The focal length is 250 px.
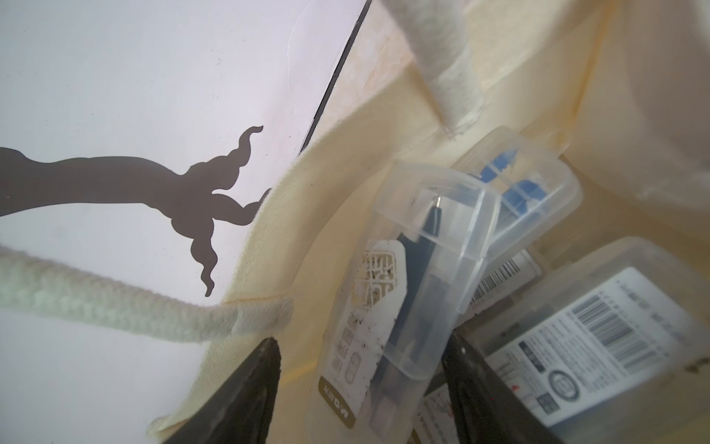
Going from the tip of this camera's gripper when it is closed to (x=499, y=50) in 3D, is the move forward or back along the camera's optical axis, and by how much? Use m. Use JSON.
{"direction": "back", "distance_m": 0.025}

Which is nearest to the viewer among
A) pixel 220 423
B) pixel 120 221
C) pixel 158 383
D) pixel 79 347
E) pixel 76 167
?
pixel 220 423

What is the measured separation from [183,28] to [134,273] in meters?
0.27

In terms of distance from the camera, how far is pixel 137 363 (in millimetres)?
355

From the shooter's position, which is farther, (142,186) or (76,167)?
(142,186)

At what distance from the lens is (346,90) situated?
1.004ft

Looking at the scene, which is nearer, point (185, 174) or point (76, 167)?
point (76, 167)

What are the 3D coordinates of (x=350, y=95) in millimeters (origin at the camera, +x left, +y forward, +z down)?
(9, 300, -133)

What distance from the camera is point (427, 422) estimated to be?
10.9cm

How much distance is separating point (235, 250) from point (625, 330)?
1.318ft

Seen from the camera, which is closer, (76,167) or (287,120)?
(76,167)

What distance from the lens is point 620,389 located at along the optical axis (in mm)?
79

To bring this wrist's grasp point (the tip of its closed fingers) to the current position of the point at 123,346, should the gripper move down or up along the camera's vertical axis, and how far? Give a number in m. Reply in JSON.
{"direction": "down", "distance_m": 0.119}

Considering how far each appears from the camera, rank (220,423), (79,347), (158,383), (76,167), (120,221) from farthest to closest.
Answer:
1. (158,383)
2. (79,347)
3. (120,221)
4. (76,167)
5. (220,423)

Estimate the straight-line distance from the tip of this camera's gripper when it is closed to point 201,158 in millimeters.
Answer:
312

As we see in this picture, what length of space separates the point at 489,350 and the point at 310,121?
1.133 feet

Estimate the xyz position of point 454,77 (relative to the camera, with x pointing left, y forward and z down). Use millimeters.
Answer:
(-27, 69, -35)

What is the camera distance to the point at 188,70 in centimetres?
27.1

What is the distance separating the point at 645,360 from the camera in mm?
77

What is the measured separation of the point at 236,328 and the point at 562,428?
12.0cm

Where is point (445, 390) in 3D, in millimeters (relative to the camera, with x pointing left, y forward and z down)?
(-38, 108, 72)

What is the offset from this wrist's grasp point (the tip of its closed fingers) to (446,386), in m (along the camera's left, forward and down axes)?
(-0.038, 0.012, 0.020)

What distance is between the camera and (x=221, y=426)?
60 mm

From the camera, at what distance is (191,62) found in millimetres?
270

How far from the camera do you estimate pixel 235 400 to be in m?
0.07

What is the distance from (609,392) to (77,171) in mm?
409

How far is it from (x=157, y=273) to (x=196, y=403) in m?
0.31
